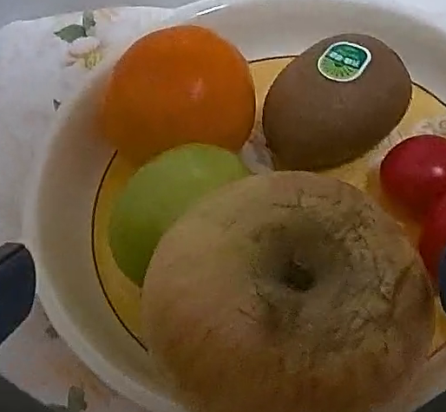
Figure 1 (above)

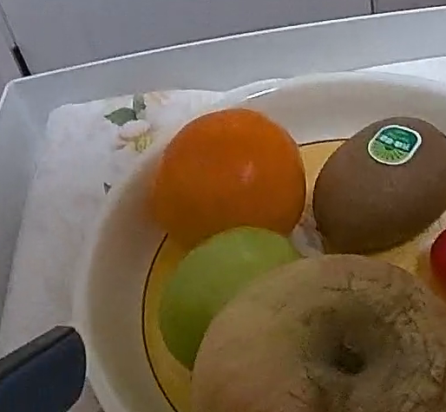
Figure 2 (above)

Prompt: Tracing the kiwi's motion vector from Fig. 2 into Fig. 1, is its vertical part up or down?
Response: Up

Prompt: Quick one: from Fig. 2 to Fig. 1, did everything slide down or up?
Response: Up

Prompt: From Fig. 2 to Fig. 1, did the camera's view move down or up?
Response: Down

